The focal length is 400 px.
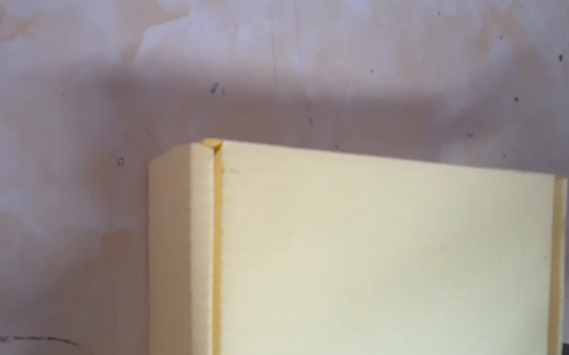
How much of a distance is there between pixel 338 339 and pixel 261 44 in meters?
0.10

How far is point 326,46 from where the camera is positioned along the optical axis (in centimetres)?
17.6

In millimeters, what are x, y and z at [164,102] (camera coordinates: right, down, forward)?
(-39, -22, 129)

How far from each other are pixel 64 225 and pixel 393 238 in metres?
0.10

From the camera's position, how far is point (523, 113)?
26.9 cm

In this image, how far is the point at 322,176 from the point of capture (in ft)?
0.37

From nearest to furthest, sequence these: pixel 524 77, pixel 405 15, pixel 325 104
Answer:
pixel 325 104
pixel 405 15
pixel 524 77

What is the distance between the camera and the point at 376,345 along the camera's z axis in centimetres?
12.1

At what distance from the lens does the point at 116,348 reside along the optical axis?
4.40 inches

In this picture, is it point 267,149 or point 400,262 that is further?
point 400,262

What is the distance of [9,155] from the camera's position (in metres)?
0.10

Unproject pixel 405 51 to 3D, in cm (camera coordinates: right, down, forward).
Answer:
(5.1, -5.1, 20.6)

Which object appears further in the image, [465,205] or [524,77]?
[524,77]

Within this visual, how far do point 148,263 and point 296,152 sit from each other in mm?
55

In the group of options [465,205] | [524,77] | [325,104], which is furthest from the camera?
[524,77]

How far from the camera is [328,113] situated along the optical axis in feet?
0.57

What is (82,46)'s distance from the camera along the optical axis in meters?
0.12

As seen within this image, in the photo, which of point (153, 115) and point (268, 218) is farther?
point (153, 115)

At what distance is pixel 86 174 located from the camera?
11.1cm

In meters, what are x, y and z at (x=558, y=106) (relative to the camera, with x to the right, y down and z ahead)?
(0.162, -0.038, 0.297)

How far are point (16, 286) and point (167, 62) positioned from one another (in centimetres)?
7.8

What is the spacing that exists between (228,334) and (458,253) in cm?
8.5
